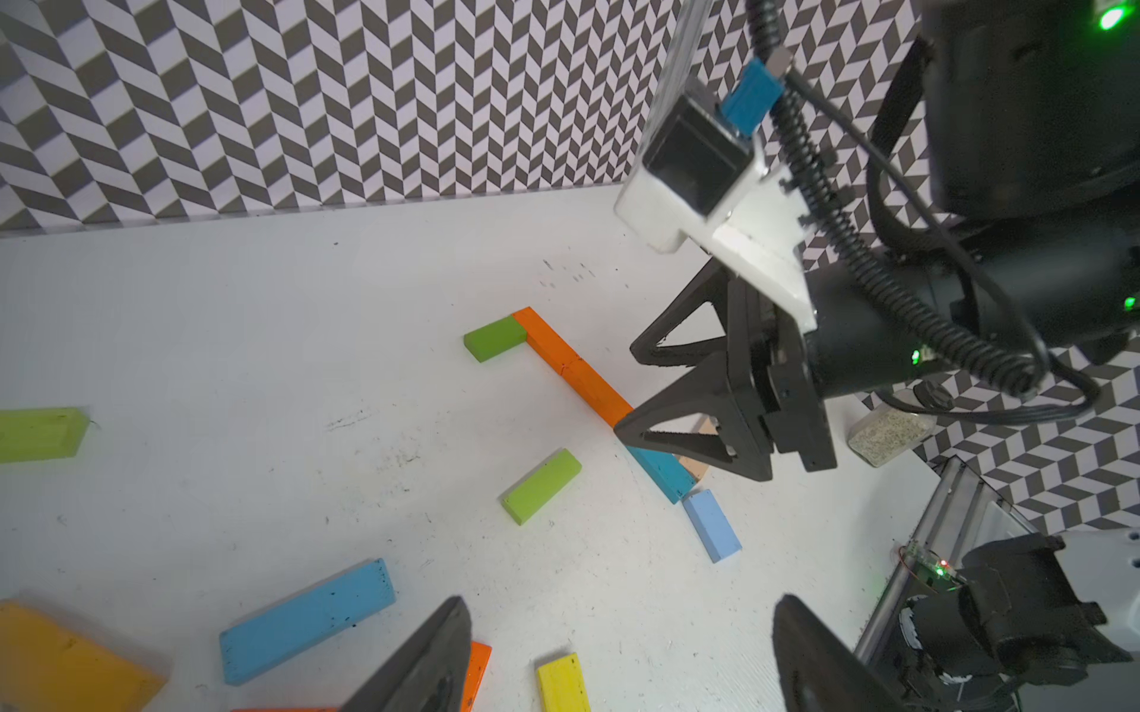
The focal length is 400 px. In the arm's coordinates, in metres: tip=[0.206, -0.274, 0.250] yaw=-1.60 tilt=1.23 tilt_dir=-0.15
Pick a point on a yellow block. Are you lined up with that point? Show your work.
Yellow block: pixel (560, 676)
Going straight down, the gripper lands at: (496, 708)
Error right in the picture ≈ 0.040 m
Error up in the picture ≈ 0.017 m
Picture right, in the arm's axes = (cos(yaw), sin(yaw)) = (cos(-1.60), sin(-1.60)) = (-0.029, -1.000)
Picture up, in the arm's axes = (-sin(yaw), cos(yaw)) = (1.000, -0.029)
Move = error right * picture right + error up * picture up = 0.040 * (-0.029, -1.000) + 0.017 * (1.000, -0.029) = (0.016, -0.040) m
Target = tip + move = (0.206, -0.274) + (0.016, -0.040) = (0.222, -0.314) m
Length of the move = sqrt(0.016^2 + (-0.040)^2) = 0.043 m
Lined up (within 0.02 m)? 0.043 >= 0.02, so no
